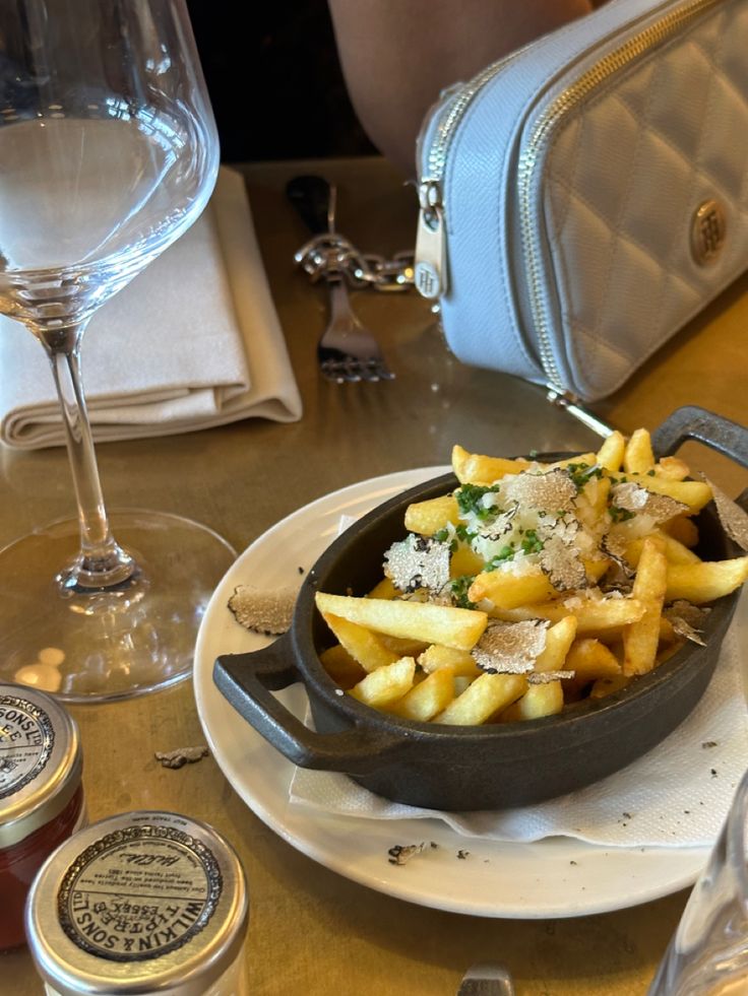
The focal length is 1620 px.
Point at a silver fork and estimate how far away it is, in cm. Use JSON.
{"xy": [328, 264], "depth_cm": 77.8}
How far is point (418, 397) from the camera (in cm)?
69.5
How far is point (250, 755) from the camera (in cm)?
48.4
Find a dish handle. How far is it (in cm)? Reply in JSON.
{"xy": [283, 722], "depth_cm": 44.7}
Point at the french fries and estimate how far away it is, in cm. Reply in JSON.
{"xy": [410, 618], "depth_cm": 46.2}
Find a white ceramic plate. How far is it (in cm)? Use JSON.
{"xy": [369, 841], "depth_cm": 45.9}
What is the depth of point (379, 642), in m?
0.476
